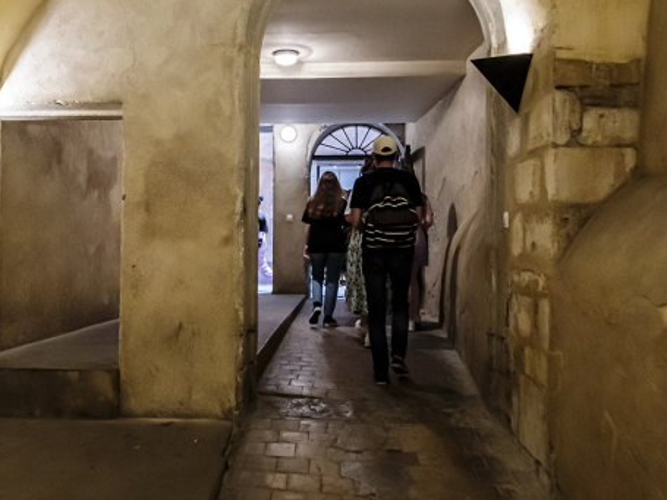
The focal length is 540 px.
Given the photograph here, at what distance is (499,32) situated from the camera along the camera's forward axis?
365 centimetres

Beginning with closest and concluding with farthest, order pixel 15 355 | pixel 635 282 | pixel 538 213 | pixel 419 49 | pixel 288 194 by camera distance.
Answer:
pixel 635 282 < pixel 538 213 < pixel 15 355 < pixel 419 49 < pixel 288 194

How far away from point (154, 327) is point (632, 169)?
283 cm

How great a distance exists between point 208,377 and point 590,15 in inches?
116

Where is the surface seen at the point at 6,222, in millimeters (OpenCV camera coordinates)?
(-2707, -231, 3995)

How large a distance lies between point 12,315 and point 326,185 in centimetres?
336

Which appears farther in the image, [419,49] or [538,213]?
[419,49]

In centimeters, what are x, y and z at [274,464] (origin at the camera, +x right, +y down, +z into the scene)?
(-37, 118, 304)

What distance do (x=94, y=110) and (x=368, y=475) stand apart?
2.83 metres

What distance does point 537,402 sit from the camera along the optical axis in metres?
3.01

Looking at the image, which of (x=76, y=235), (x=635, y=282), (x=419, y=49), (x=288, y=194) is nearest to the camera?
(x=635, y=282)

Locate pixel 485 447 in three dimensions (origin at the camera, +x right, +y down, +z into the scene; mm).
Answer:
(816, 1116, 3342)

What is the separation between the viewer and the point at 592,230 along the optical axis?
2712 mm

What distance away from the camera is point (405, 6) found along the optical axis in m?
5.09

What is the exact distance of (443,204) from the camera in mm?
7101

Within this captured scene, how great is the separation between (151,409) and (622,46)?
11.1 feet

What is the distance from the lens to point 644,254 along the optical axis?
2.13 meters

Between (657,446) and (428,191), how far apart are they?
6309 mm

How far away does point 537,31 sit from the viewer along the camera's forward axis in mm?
3097

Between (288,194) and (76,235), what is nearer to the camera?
(76,235)

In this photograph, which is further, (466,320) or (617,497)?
(466,320)

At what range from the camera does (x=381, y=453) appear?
127 inches

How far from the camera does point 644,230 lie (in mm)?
2247
